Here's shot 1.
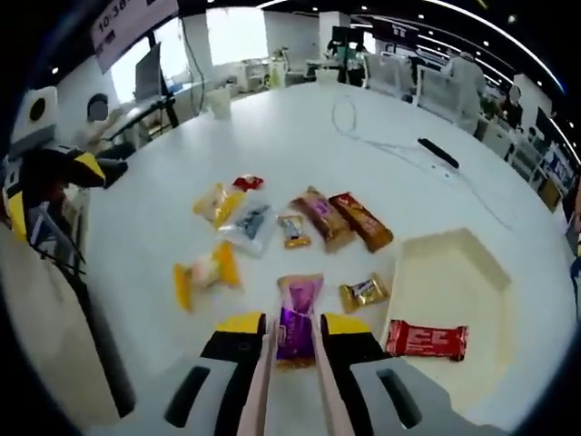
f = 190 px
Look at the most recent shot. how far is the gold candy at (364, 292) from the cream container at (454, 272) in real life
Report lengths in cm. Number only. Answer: 12.3
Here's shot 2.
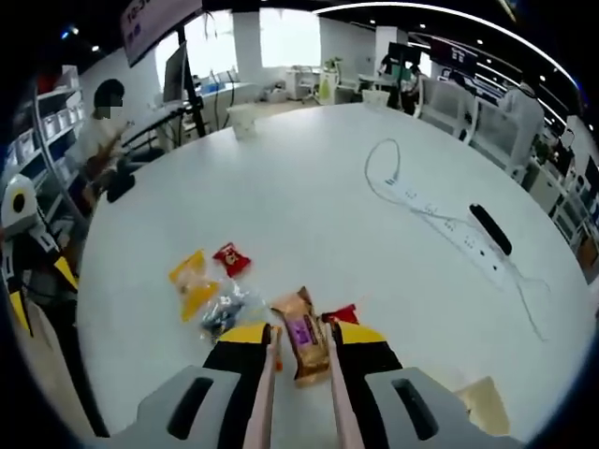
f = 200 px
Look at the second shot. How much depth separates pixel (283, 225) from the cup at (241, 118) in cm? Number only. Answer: 17.4
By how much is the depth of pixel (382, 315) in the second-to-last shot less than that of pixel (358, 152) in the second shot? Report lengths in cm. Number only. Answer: 23.6
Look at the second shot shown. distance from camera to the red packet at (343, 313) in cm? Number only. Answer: 16.2
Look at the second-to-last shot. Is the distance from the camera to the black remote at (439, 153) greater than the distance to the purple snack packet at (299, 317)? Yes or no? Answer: yes
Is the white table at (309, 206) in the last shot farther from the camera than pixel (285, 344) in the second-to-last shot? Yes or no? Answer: yes
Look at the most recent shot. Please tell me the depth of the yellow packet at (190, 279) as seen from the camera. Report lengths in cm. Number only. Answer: 17.2
